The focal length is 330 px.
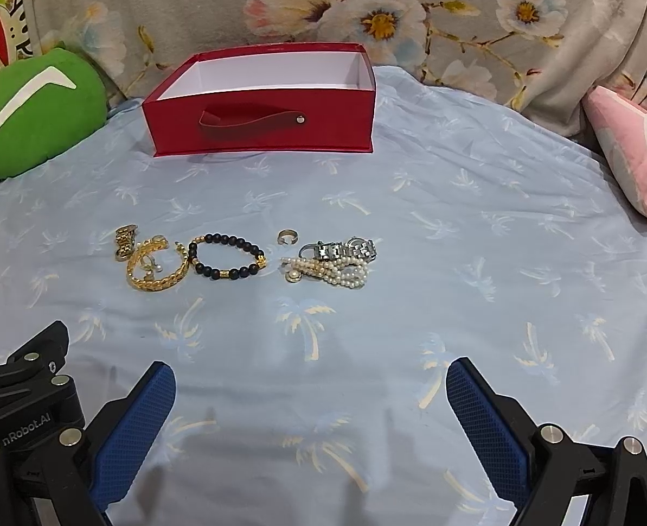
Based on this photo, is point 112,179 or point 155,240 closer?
point 155,240

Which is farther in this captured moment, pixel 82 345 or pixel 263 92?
pixel 263 92

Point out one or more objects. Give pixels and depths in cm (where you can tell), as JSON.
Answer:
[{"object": "open red box", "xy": [261, 124], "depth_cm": 39.8}, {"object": "black bead bracelet", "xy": [226, 257]}]

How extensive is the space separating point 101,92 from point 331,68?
50.3 cm

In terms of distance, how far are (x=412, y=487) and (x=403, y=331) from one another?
110 mm

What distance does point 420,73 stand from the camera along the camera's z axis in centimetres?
61.0

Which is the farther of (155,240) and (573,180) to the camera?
(573,180)

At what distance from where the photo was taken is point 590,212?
0.390m

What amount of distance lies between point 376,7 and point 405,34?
8.3 cm

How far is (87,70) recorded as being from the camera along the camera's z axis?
51.6 cm

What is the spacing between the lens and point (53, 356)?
10.7 cm

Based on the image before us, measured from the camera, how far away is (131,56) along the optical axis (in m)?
0.541

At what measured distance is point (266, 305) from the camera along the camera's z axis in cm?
24.6

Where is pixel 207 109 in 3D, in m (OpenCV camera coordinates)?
(-0.153, -0.206, 0.398)

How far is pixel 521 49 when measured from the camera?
0.499m

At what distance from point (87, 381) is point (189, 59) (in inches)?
22.84

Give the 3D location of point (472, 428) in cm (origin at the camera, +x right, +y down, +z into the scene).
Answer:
(4.6, 5.0, 8.8)

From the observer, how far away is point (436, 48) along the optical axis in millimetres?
556
